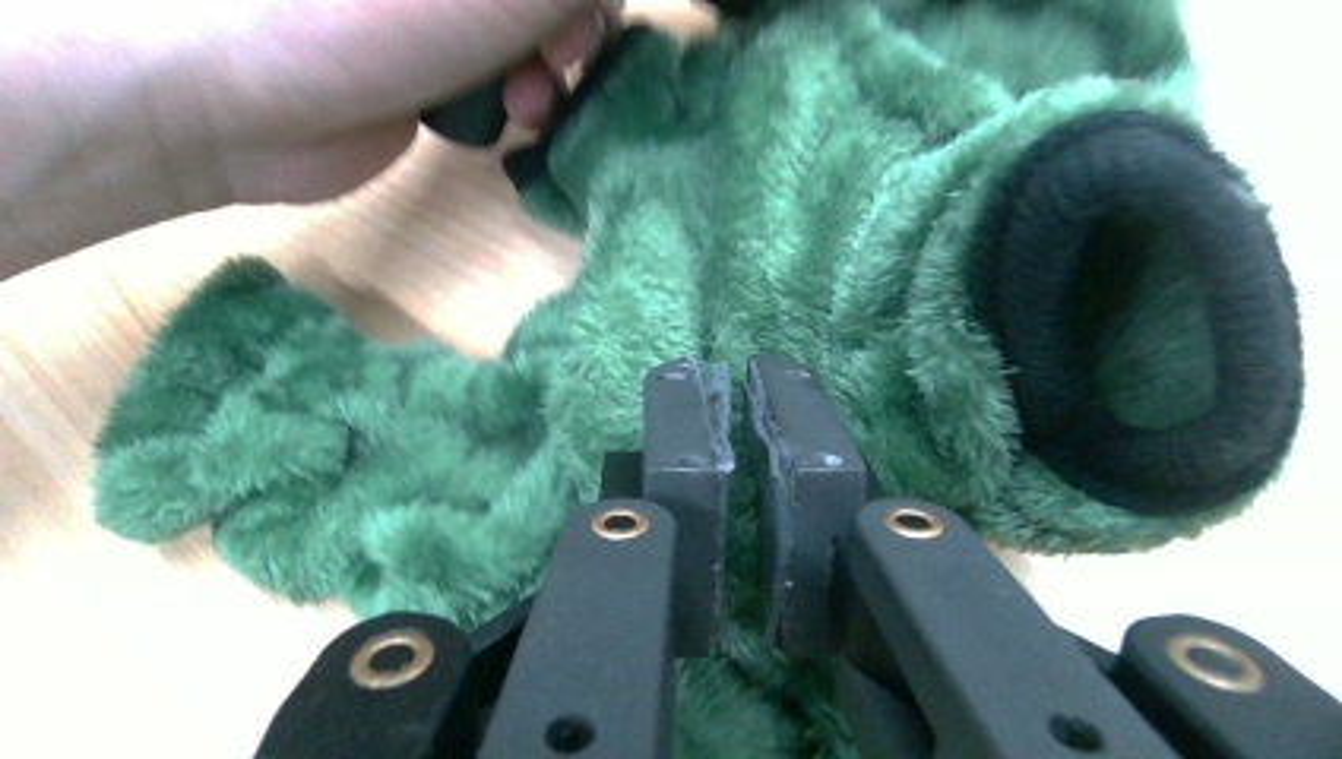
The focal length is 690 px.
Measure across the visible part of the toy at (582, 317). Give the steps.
Real span ≈ 20.4 cm
Endpoints: (140, 368), (1272, 239)
Span in pixels = √((1272 - 140)² + (368 - 239)²) = 1139 px
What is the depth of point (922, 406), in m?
0.098
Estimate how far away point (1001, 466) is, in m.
0.094
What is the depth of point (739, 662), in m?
0.097
